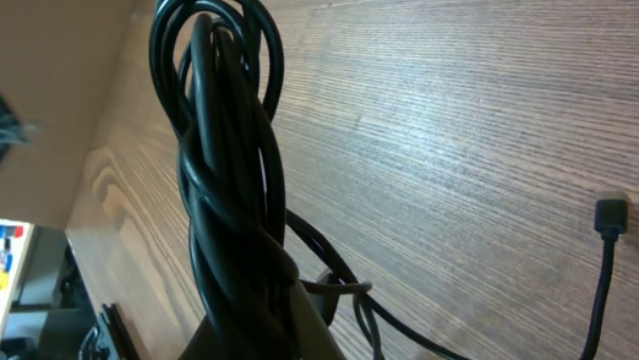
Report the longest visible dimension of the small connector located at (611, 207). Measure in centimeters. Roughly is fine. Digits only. 2
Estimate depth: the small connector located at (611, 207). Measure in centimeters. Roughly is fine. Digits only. 18
